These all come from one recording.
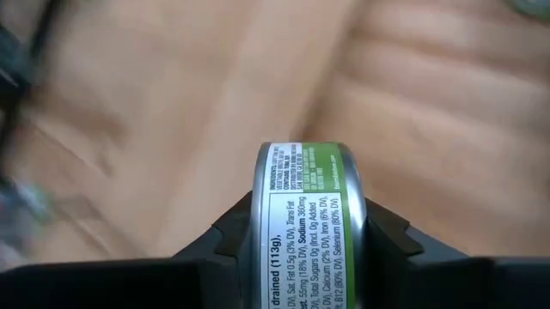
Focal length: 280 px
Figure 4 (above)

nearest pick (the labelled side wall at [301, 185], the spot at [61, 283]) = The spot at [61, 283].
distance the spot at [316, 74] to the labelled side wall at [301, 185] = 7.1 inches.
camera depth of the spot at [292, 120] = 9.8 inches.
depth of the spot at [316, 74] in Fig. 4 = 9.6 inches.
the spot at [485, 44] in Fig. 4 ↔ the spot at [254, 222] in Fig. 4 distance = 10.6 inches.
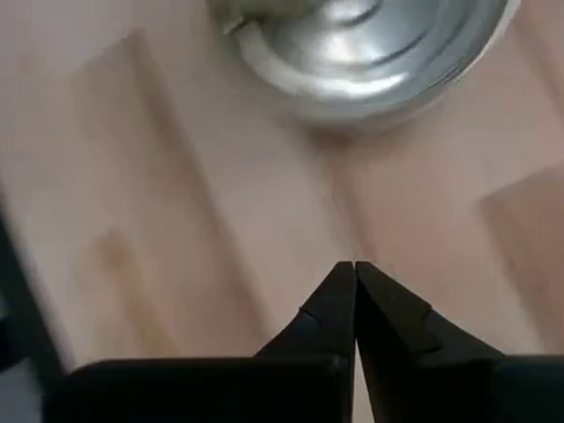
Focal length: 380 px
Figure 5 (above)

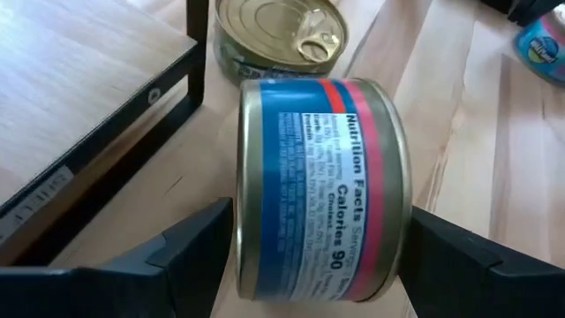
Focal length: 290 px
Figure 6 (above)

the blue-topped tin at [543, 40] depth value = 11.0 inches.
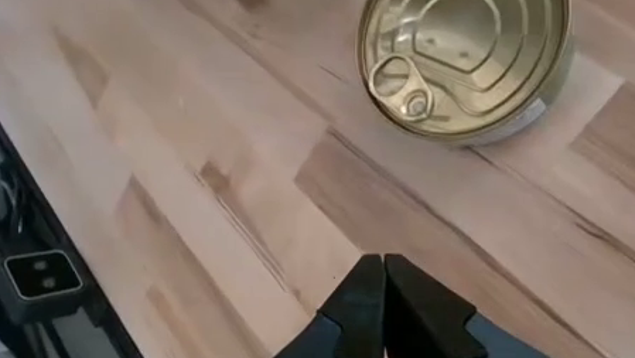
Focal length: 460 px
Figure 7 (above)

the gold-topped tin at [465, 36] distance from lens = 7.0 inches.
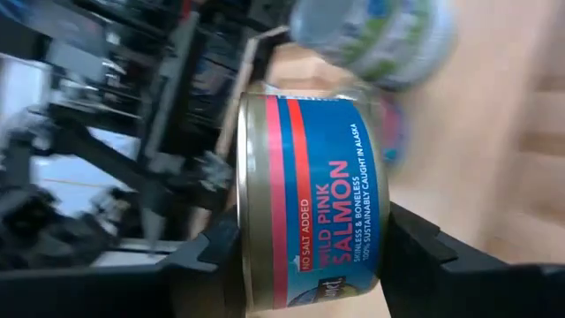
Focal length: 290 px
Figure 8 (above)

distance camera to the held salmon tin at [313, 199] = 3.1 inches.
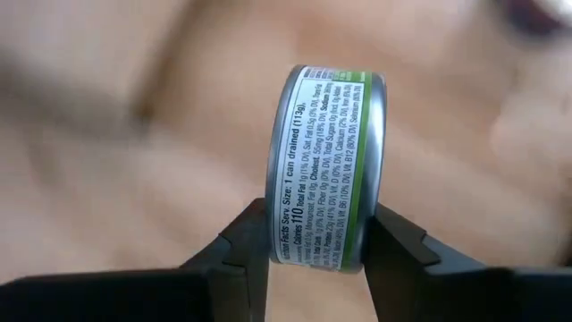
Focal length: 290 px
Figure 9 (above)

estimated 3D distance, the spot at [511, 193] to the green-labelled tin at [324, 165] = 8.5 inches.
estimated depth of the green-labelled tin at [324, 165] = 3.3 inches.
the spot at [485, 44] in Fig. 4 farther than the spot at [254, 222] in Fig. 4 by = 6.3 inches.
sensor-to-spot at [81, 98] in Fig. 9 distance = 8.1 inches.
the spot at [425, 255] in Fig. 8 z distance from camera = 2.6 inches.
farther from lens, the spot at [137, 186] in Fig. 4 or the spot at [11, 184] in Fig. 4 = The spot at [11, 184] in Fig. 4.
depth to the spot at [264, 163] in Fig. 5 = 5.9 inches.
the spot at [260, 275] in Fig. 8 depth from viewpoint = 3.2 inches.
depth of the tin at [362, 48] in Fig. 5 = 5.3 inches.
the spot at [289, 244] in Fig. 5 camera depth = 5.9 inches.
